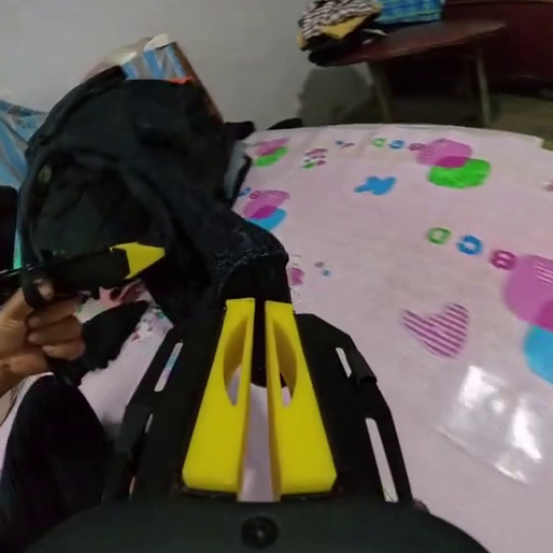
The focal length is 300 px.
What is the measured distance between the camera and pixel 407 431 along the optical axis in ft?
1.007

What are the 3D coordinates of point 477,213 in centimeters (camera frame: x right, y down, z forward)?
(36.4, -11.8, 48.4)

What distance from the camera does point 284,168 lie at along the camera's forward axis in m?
0.961

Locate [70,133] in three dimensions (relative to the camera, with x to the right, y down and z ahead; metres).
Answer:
(-0.622, -0.451, 0.755)

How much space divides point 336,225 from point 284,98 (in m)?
2.157

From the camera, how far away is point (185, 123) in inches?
31.95

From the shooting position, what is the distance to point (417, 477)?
0.267m

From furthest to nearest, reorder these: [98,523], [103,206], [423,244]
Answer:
[103,206], [423,244], [98,523]

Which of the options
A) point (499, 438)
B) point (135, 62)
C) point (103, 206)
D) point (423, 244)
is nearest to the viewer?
point (499, 438)

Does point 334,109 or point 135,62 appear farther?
point 334,109

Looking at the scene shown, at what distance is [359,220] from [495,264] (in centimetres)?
28.4

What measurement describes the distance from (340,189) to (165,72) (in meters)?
1.211

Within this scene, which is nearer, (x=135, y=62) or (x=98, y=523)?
(x=98, y=523)

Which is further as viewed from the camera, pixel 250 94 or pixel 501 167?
pixel 250 94

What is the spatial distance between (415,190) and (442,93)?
8.147 ft

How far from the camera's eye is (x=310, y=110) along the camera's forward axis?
2.494m

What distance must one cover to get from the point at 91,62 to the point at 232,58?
999 millimetres

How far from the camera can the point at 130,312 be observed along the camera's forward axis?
28.23 inches

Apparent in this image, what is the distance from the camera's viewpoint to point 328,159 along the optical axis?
865 mm

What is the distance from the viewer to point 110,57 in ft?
4.220

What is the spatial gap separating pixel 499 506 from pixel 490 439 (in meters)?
0.075

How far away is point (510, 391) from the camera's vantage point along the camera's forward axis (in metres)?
0.280

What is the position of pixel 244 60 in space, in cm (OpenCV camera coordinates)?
(-21.8, -163.7, 199.7)
